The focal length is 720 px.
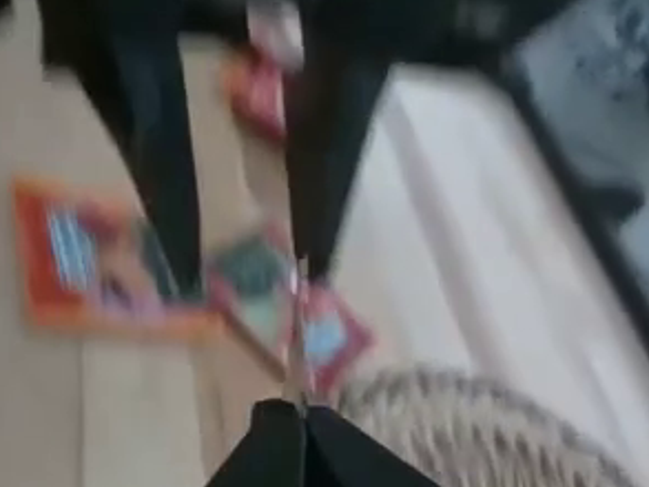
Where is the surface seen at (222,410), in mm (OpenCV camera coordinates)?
(-37, 61, 255)

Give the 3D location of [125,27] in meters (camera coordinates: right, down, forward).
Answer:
(-0.044, -0.048, 0.159)

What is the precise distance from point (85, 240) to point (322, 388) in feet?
0.37

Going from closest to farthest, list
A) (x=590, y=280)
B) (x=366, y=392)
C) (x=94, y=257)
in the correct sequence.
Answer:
(x=94, y=257), (x=366, y=392), (x=590, y=280)

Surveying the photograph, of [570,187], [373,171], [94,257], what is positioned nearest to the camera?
[94,257]

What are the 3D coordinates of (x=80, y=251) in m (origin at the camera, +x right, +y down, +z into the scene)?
(-0.089, 0.003, 0.256)

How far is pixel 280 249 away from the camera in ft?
1.11

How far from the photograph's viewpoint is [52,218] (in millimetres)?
257

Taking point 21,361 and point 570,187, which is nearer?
point 21,361

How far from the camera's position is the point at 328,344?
1.041 ft

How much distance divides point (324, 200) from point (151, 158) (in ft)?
0.14

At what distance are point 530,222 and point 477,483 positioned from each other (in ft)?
0.95

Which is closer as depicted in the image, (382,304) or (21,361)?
(21,361)

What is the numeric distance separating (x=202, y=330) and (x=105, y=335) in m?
0.04

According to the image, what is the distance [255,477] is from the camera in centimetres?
7.7

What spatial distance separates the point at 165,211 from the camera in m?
0.17

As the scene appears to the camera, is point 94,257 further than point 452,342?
No

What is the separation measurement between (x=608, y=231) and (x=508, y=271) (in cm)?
17.8

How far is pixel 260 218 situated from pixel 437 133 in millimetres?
247

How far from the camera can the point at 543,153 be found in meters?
0.69

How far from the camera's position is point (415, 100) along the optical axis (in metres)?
0.57

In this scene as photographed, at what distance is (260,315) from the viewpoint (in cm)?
30.0

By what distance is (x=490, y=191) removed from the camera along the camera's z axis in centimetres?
55.4
